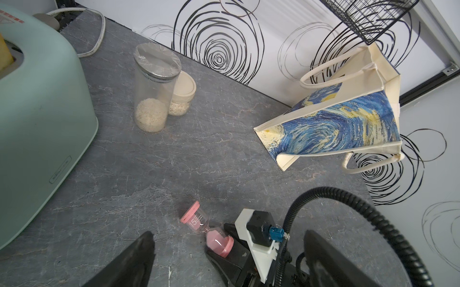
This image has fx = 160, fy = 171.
Query: Could you work out how far sideways the hand needs to shift to line up with the tall jar located at (158, 67)? Roughly is fine. Spell it out.
Result: left four inches
Query: Could you work out how far sideways the hand needs to shift to line up with the canvas bag located at (345, 118)? Roughly is fine. Spell it out.
Result: right eleven inches
Query: How much higher or lower than the tool line is the tall jar located at (158, 67), as seen by the wrist camera? Roughly is fine. Spell it out.
Result: up three inches
Query: Advance the TCP 28 inches along its approach direction: would it remain short of the canvas bag located at (345, 118)? Yes or no?
Result: no
Query: Could you estimate how far the tall jar located at (158, 67) is from the camera? Roughly is fine. Spell it out.
Result: ten inches
